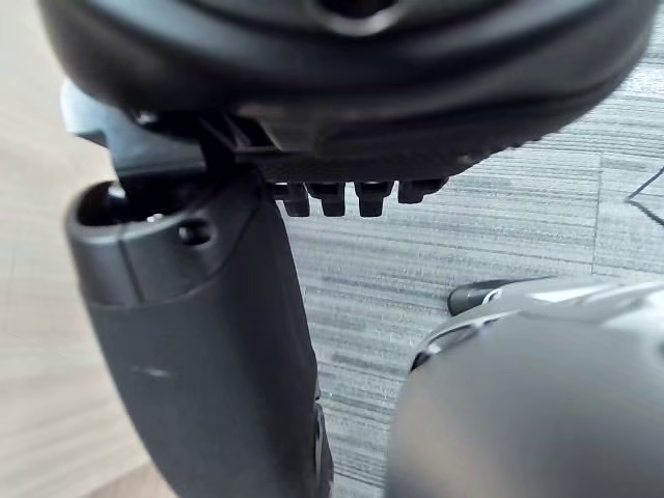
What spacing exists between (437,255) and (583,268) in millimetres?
233

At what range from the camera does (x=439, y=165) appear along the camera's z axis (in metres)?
0.07

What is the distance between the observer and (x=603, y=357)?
146 mm

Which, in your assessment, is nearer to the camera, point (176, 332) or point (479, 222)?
point (176, 332)

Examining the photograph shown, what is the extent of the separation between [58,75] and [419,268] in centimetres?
54.6

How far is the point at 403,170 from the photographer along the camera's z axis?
2.94 inches

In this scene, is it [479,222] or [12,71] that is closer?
[12,71]

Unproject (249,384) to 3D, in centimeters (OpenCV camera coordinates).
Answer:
(-1.8, 2.6, 6.2)

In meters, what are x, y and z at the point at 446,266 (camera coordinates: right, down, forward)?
(0.197, 0.024, 0.571)

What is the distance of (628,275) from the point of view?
19.88 inches

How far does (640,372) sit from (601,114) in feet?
2.02

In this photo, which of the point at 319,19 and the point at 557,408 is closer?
the point at 319,19

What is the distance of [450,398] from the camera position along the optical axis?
0.17 metres

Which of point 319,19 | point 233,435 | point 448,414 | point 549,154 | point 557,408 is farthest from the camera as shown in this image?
point 549,154

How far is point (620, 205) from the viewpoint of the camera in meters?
0.52

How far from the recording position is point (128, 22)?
4.0 centimetres

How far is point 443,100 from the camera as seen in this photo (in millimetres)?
50

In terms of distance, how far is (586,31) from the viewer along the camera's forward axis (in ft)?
0.14

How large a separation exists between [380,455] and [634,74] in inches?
32.16

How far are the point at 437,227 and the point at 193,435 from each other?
0.57 m

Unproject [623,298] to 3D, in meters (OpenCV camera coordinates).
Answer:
(0.177, 0.028, 0.194)

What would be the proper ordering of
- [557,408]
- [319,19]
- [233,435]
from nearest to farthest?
[319,19] → [233,435] → [557,408]

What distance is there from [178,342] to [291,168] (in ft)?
0.14
